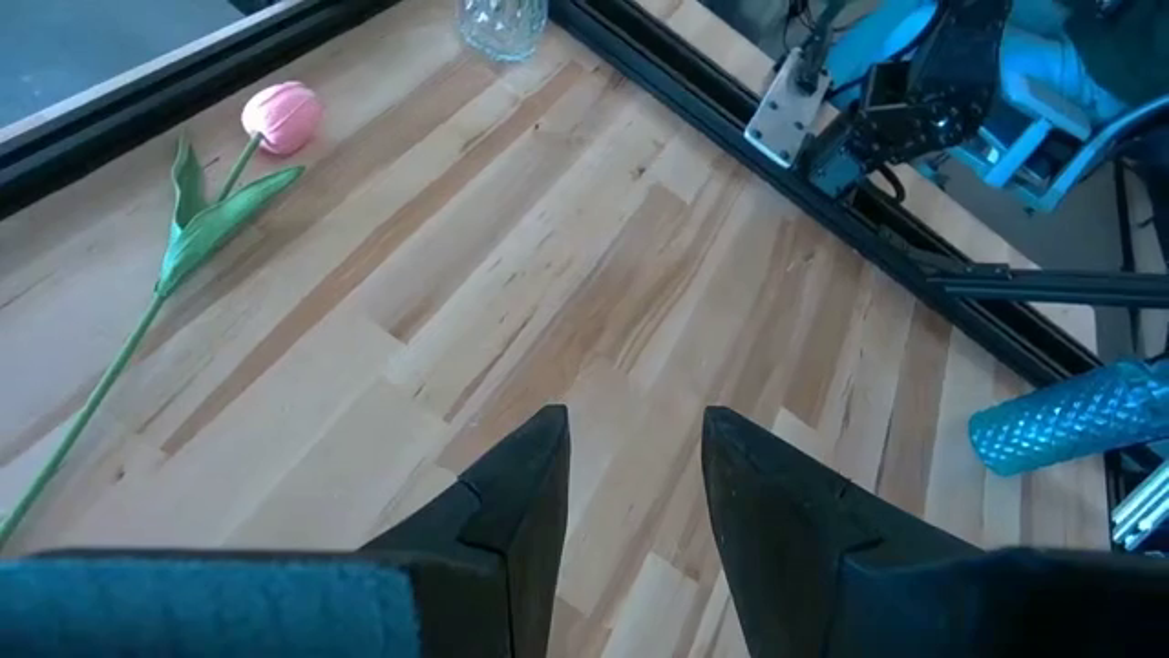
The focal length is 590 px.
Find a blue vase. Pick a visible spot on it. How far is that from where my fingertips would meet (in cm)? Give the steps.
Where the fingertips would meet: pixel (643, 437), depth: about 11.0 cm
Blue vase: pixel (1078, 419), depth: about 41.8 cm
Ahead = object depth - fingertip depth = 41.8 - 11.0 = 30.8 cm
Right of the fingertips: about 34.0 cm
Down from the fingertips: about 4.2 cm
Total distance = sqrt(ahead^2 + right^2 + down^2) = sqrt(30.8^2 + 34.0^2 + 4.2^2) = 46.1 cm
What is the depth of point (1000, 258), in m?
0.626
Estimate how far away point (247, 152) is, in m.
0.333
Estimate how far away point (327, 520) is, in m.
0.279
